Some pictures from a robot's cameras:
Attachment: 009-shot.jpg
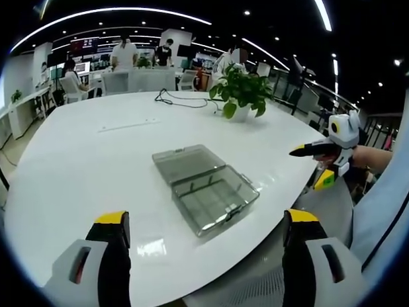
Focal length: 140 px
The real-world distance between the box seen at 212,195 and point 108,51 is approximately 561.3 cm.
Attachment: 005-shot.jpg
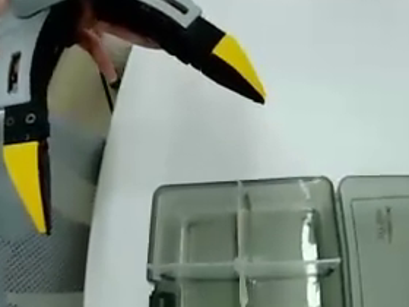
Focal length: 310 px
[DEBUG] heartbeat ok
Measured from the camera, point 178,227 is 23.2 cm away.
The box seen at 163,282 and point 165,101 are 18.2 cm apart.
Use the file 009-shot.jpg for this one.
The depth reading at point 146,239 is 19.9 cm.
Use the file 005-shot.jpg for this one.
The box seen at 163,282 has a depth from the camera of 17.8 cm.
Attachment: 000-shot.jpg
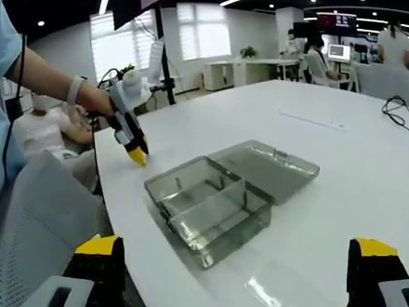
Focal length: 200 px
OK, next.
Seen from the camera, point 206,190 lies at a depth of 32.7 cm.
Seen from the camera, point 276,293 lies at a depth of 15.3 cm.
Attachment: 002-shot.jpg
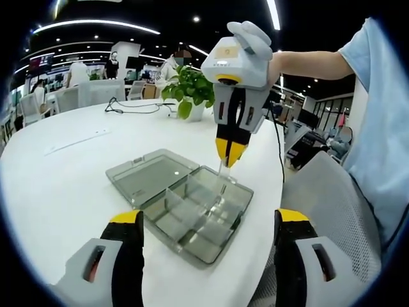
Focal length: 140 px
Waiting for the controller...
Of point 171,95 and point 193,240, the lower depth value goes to point 193,240.
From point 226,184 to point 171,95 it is 53.1 cm.
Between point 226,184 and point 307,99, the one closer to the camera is point 226,184.
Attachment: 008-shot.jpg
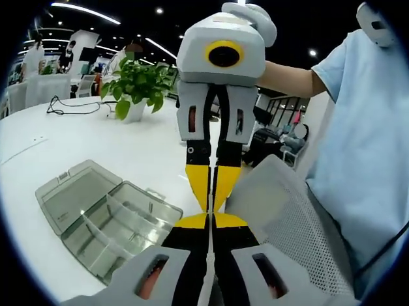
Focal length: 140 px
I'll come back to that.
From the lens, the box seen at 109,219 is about 16.5 cm away.
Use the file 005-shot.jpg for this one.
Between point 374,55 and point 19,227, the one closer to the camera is point 19,227.
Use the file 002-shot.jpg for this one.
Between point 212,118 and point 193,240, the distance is 78.4 cm.
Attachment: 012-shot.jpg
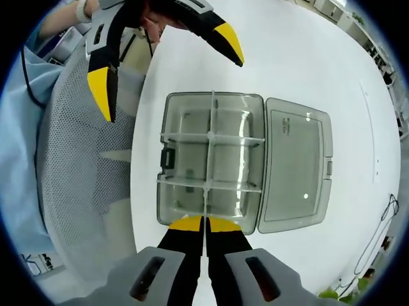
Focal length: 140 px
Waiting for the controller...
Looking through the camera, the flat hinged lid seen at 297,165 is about 14.2 cm away.
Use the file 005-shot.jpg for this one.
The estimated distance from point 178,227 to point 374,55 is 26.1 cm.
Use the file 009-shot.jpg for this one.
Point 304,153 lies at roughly 29.6 cm from the camera.
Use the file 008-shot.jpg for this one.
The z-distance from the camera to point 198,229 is 8.0 cm.
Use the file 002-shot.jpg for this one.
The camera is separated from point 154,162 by 27.5 cm.
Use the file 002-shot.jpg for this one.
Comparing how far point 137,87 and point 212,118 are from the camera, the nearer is point 212,118.
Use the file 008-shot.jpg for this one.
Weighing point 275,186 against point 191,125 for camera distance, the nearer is point 191,125.
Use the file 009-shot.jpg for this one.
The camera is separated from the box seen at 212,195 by 31.6 cm.
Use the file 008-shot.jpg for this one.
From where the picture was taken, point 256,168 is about 33.7 cm away.
